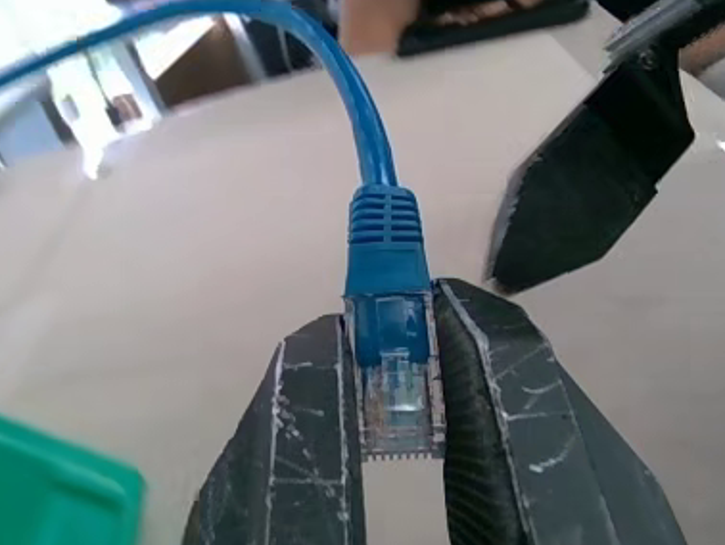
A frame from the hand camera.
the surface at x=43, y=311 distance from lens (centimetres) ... 38
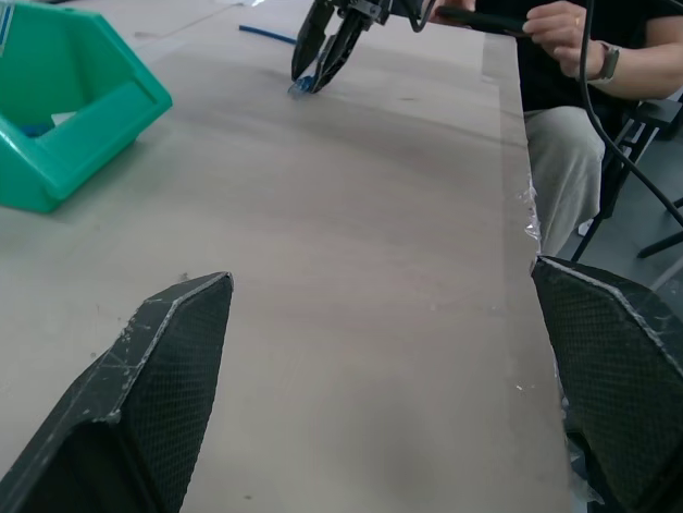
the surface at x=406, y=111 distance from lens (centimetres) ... 37
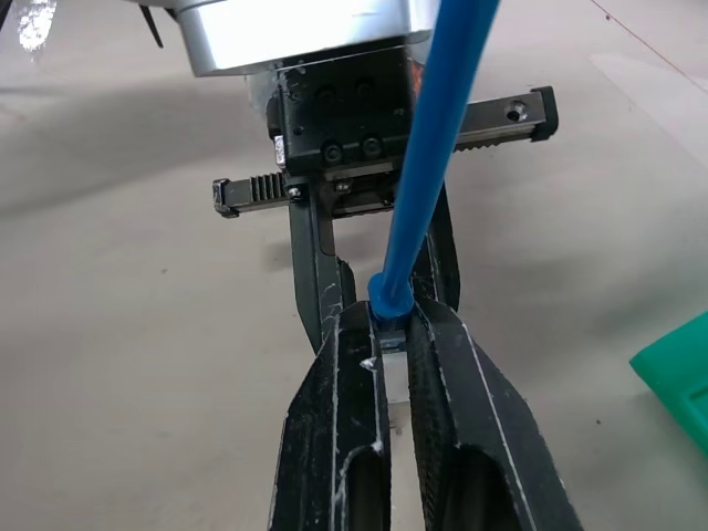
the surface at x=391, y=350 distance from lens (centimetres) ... 9
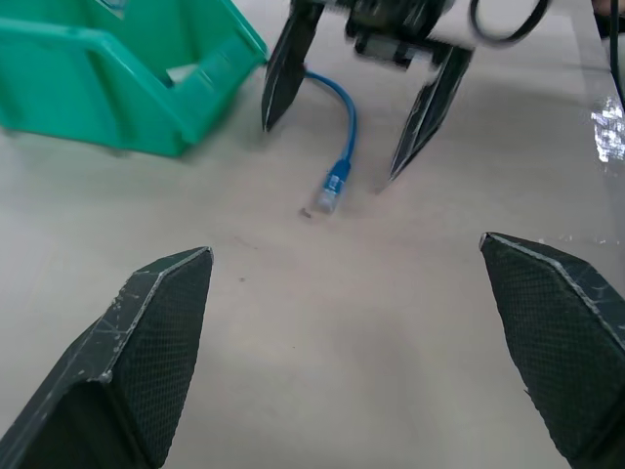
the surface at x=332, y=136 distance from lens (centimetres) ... 24
